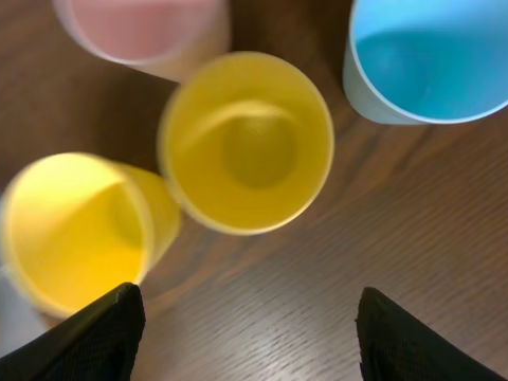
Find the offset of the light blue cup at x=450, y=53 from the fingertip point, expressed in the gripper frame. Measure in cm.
11.2 cm right; 6.1 cm up; 13.1 cm forward.
